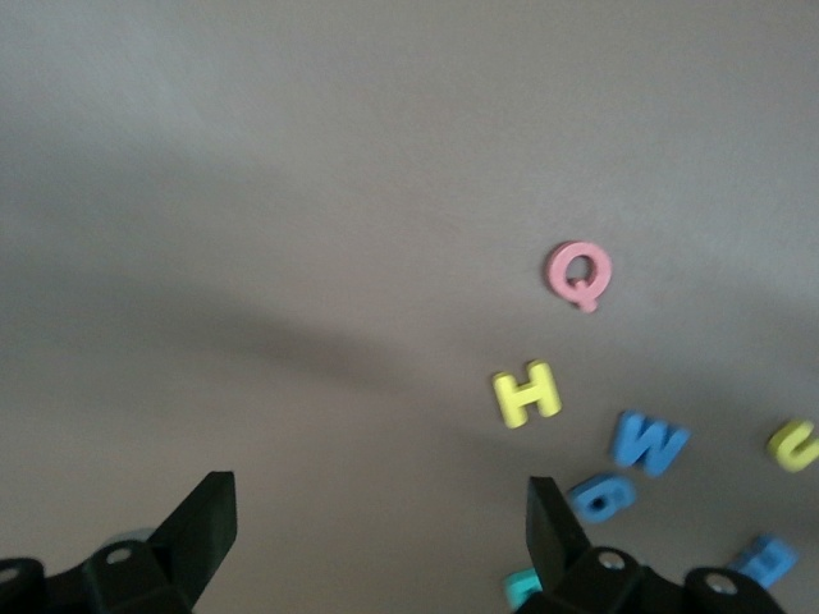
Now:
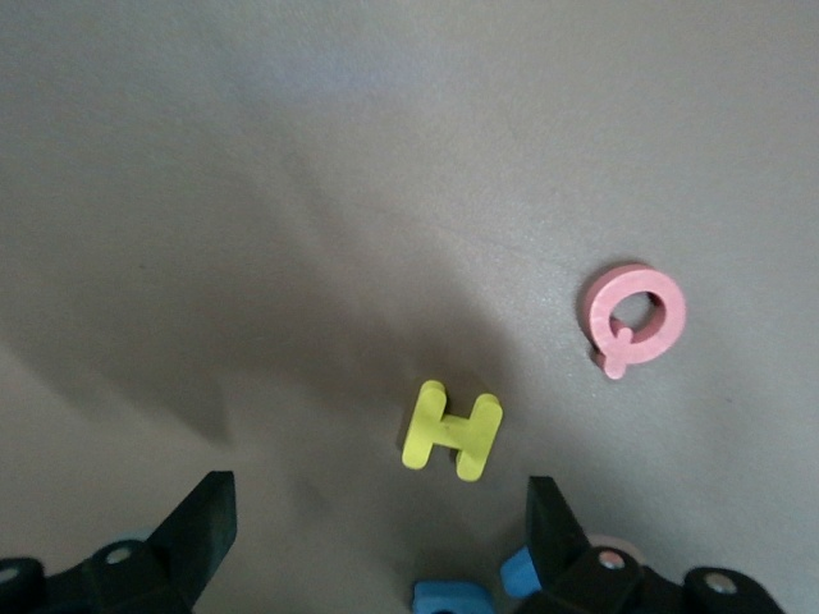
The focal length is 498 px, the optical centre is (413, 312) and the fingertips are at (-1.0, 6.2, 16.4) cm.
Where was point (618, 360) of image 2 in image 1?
[587, 299]
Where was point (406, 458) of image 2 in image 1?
[510, 424]
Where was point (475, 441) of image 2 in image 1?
[544, 391]
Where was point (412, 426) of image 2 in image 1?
[502, 404]
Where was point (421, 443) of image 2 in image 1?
[514, 410]
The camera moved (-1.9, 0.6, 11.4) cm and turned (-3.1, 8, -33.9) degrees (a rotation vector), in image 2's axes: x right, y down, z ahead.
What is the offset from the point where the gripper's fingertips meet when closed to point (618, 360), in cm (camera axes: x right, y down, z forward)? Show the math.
Match in image 1: (587, 299)
Lens distortion: small
Corrected for the turn = (587, 299) rotated by (3.1, -8, 33.9) degrees = (502, 350)
Shift in x = 502 − 618 = -116 px
Pixels from centre = 502 − 413 = 89 px
Depth = (focal length × move right − pixels from centre × move ahead) / shift = (498 × (-1.9) − 89 × 11.4) / (-116) = (-946.2 − 1014.6) / (-116) = -1960.8 / (-116) = 16.9 cm
Right of the camera = (x − centre x) × depth / focal length = (618 − 413) × 16.9 / 498 = 7.0 cm
Down from the camera = (y − centre y) × depth / focal length = (360 − 312) × 16.9 / 498 = 1.6 cm
From the fingertips = (right, down, depth) − fingertips = (7.0, 1.6, 16.9) − (-1.0, 6.2, 16.4) = (8.0, -4.6, 0.5) cm
Would closing now pinch that exact spot? no
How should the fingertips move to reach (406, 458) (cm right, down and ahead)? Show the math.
Match in image 1: (510, 424)
Lens distortion: small
Corrected for the turn = (510, 424) rotated by (3.1, -8, 33.9) degrees = (373, 411)
Shift in y = 411 − 458 = -47 px
Pixels from centre = 411 − 312 = 99 px
Depth = (focal length × move down − pixels from centre × move ahead) / shift = (498 × 0.6 − 99 × 11.4) / (-47) = (298.8 − 1128.6) / (-47) = -829.8 / (-47) = 17.7 cm
Right of the camera = (x − centre x) × depth / focal length = (406 − 413) × 17.7 / 498 = -0.2 cm
Down from the camera = (y − centre y) × depth / focal length = (458 − 312) × 17.7 / 498 = 5.2 cm
From the fingertips = (right, down, depth) − fingertips = (-0.2, 5.2, 17.7) − (-1.0, 6.2, 16.4) = (0.8, -1.0, 1.3) cm
Would closing now pinch that exact spot? maybe
